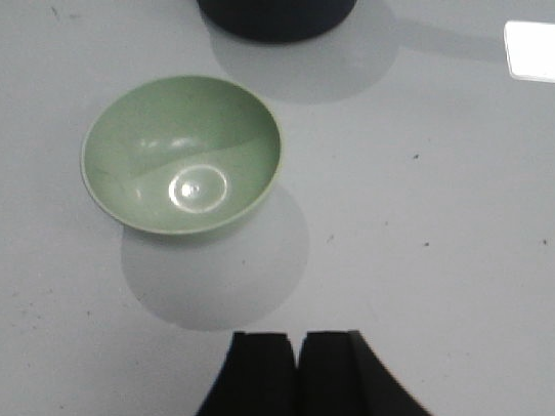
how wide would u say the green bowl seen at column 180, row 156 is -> 133 mm
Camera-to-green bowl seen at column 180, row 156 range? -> 409 mm
